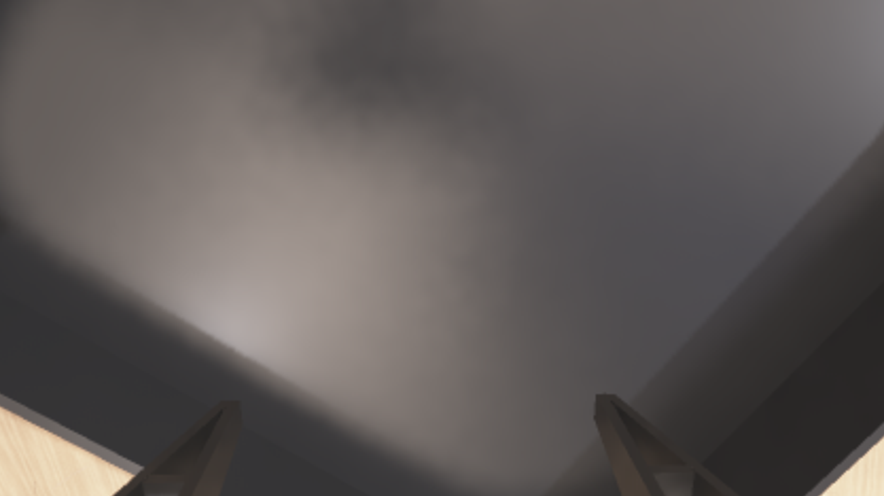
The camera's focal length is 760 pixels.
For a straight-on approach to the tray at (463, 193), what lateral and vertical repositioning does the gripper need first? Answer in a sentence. The gripper is lined up with the tray once it moves 1.4 cm to the right and 0.9 cm up.
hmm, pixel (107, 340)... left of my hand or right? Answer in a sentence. Pixel (107, 340) is positioned to the gripper's left.
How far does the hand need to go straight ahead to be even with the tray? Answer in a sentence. Along where the gripper points, the separation between its tips and the tray is 11.0 cm.
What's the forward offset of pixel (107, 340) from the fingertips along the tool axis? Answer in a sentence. To be level with pixel (107, 340), the gripper must still advance 10.8 cm.
